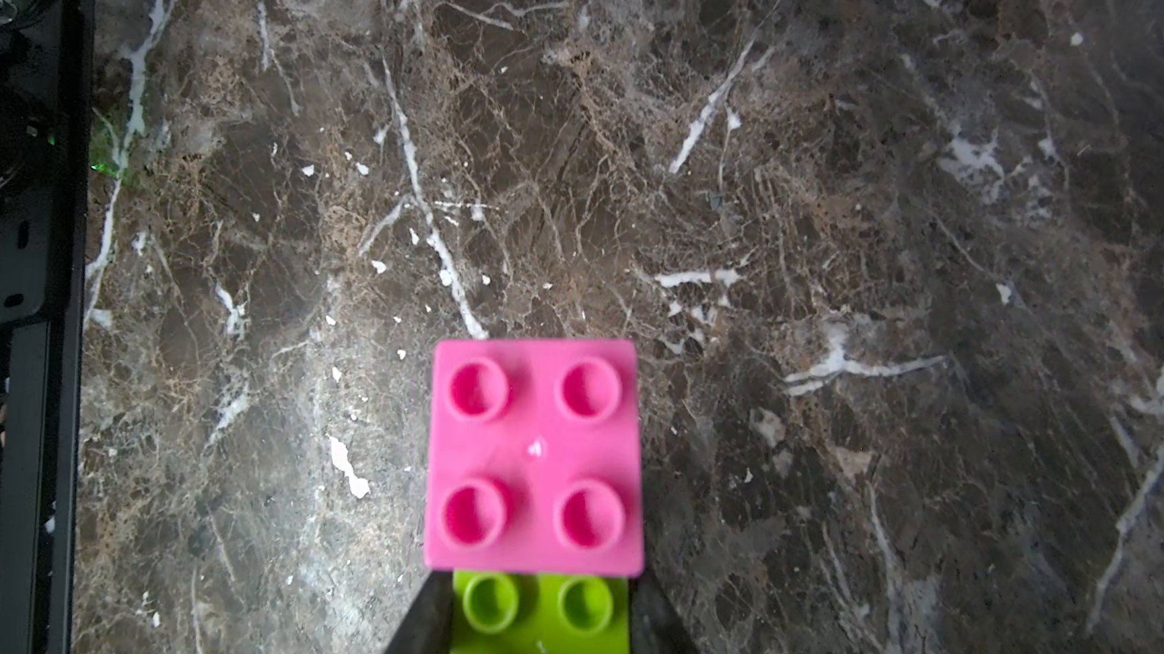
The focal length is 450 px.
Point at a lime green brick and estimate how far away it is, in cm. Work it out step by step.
Location: (538, 630)
Edge pixels: (452, 642), (628, 642)
Apparent span = 628 − 452 = 176 px
Actual span ≈ 2.8 cm
Distance = focal length × actual span / apparent span = 450 × 2.8 / 176 = 7.2 cm
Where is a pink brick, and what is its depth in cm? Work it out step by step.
Location: (534, 425)
Edge pixels: (429, 456), (639, 458)
Apparent span = √((639 − 429)² + (458 − 456)²) = 210 px
Actual span ≈ 3.1 cm
Distance = focal length × actual span / apparent span = 450 × 3.1 / 210 = 6.6 cm
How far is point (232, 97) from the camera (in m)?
0.264
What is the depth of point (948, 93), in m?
0.227
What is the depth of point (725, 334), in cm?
21.1
